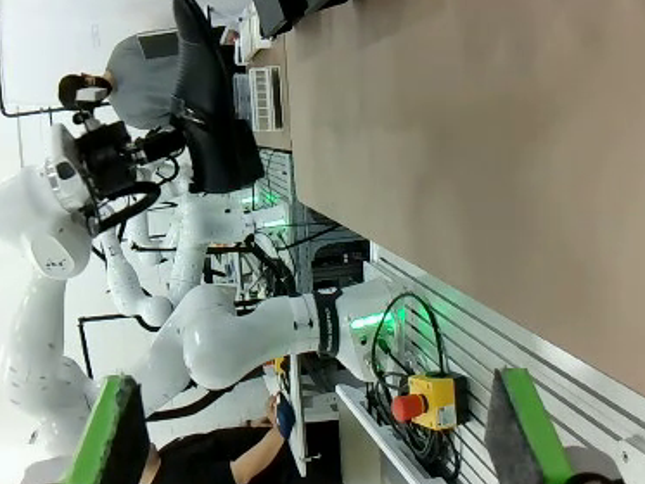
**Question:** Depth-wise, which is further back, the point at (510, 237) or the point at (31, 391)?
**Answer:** point at (31, 391)

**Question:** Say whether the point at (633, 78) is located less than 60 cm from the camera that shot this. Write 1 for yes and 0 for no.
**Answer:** 1

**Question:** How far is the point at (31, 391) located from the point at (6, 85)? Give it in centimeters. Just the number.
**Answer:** 402.1

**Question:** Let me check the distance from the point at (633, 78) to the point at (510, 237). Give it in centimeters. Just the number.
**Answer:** 18.5

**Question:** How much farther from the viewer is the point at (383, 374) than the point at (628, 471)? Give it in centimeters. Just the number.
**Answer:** 56.9

